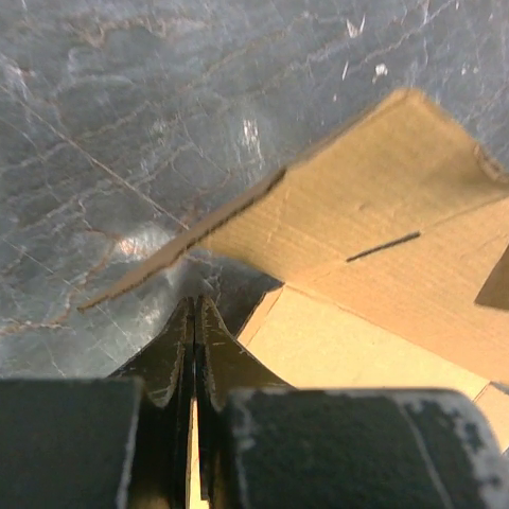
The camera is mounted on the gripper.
Q1. can u tell if the cardboard @ [383, 230] is left or right of gripper
A1. right

Q2. Would moving the gripper 1 inch in its pointing direction leave it still before the cardboard @ [383, 230]?
A2. no

